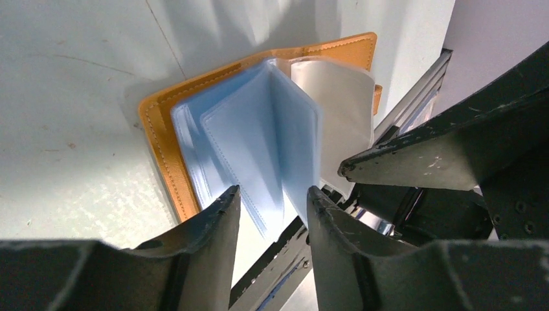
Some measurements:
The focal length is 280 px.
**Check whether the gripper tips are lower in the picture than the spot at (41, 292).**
No.

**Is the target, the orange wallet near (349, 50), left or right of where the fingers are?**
From what I can see, right.

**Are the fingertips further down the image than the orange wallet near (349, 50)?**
Yes.

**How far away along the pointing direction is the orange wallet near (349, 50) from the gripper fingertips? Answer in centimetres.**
The orange wallet near (349, 50) is 12.9 cm ahead.

